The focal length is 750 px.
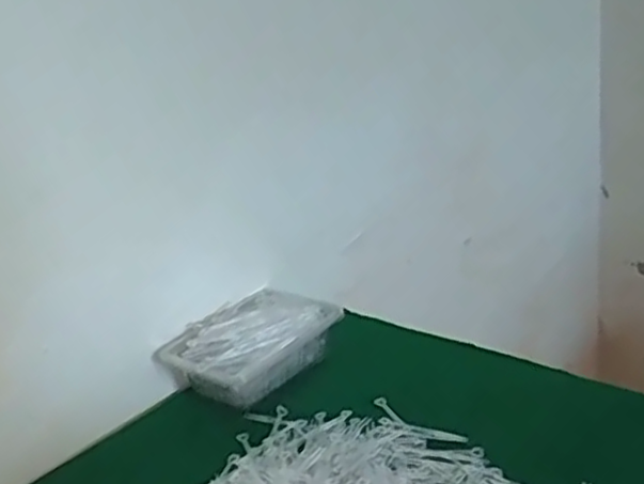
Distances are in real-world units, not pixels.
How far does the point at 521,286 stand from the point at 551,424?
0.763 meters

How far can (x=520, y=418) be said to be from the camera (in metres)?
0.710

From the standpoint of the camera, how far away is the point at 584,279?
1.549 metres

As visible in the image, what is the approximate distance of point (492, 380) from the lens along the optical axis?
75.0cm

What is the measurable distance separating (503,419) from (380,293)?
48.5cm

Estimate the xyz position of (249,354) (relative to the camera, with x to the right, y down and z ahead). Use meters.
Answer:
(-0.074, 0.115, 0.767)

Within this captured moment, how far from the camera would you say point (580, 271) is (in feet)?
4.944

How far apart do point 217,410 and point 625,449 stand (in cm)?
38.8

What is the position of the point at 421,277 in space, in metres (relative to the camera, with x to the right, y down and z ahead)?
(0.155, 0.056, 1.175)

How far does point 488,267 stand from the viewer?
1363 millimetres

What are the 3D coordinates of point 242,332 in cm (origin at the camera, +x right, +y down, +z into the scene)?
(-8.3, 9.6, 78.7)

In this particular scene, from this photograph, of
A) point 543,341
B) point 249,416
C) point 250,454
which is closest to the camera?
point 250,454

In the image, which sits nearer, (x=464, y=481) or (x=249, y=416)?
(x=464, y=481)

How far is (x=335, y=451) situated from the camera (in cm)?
66.5

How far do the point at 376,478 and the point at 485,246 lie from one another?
73.3 cm

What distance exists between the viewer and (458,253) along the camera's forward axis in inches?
47.76

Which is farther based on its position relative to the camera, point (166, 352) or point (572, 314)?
point (572, 314)

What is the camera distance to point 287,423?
2.412 feet

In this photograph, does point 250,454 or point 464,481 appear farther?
point 250,454

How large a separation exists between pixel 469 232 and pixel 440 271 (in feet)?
0.253

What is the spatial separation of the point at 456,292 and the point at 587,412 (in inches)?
22.35

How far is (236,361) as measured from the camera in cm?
76.1

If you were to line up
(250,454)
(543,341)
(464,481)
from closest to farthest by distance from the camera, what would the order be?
(464,481)
(250,454)
(543,341)
